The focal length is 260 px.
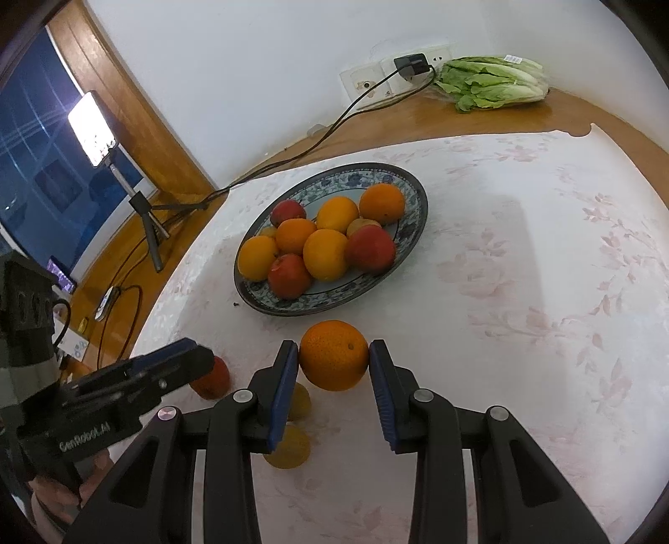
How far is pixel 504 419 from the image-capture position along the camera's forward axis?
61 mm

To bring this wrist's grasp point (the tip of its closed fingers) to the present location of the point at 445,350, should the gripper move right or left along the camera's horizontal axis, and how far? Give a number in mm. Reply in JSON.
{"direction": "right", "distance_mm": 59}

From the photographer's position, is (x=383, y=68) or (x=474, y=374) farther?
(x=383, y=68)

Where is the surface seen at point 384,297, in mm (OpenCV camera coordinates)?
(32, 11, 164)

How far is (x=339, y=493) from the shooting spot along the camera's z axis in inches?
3.95

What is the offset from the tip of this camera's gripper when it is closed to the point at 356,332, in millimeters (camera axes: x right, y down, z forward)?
(9, -12, -9)

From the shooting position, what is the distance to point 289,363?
10.1cm

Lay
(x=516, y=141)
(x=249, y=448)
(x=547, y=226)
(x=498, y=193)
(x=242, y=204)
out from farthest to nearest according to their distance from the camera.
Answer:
(x=242, y=204) → (x=516, y=141) → (x=498, y=193) → (x=547, y=226) → (x=249, y=448)

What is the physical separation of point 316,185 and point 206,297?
0.549ft

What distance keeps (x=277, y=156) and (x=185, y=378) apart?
1.463 feet

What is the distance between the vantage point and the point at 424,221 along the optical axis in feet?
0.531

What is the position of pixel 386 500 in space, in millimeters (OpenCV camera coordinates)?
(25, 107, 91)

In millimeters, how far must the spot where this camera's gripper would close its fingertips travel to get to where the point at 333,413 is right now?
38

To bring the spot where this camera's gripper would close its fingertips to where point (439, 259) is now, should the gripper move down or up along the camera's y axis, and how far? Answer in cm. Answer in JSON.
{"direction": "up", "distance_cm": 5.1}

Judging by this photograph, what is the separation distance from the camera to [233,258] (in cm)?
27.1

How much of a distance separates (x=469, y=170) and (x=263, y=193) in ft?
0.897

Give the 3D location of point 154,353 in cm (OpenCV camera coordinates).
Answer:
(-12.9, 5.1, 14.6)

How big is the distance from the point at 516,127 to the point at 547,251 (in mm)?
226

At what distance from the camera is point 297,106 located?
41.1 cm

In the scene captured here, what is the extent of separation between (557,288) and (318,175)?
24.3 cm

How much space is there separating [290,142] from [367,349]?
47.2 cm

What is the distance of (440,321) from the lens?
0.139 metres

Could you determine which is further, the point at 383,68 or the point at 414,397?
the point at 383,68

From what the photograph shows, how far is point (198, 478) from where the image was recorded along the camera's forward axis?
0.417ft

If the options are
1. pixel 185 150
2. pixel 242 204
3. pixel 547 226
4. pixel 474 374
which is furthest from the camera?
pixel 185 150

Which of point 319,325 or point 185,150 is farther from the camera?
point 185,150

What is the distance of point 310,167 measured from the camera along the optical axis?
1.139ft
